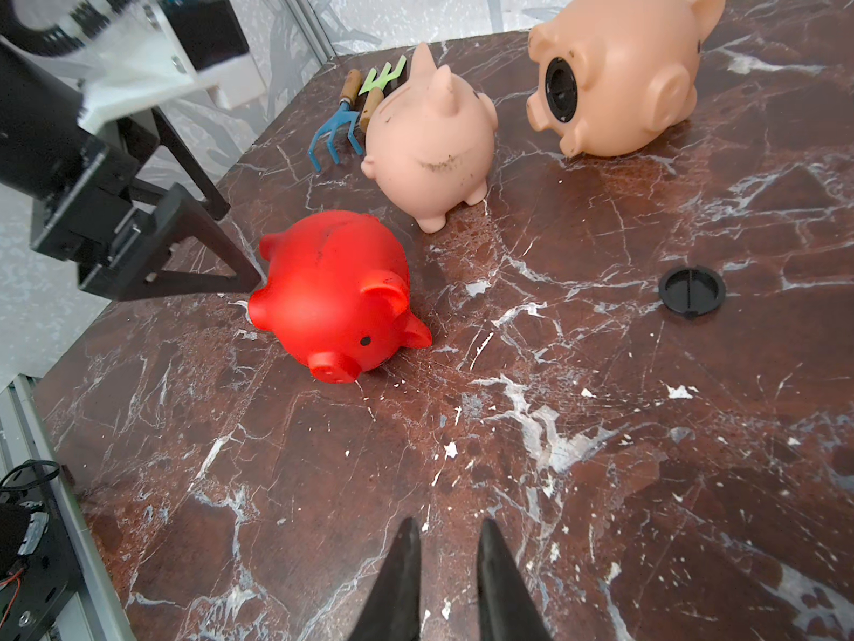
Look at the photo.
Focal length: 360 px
Along the gripper's own axes, the tan piggy bank at pixel (x=616, y=52) is offset from the fingertips by 0.112 m to the right, 0.132 m up and 0.231 m forward.
Taken left-right from the claw, the red piggy bank at pixel (x=332, y=302) is located 0.072 m to the left.
Relative to the camera, the red piggy bank at pixel (x=332, y=302) sits at a depth of 0.229 m.
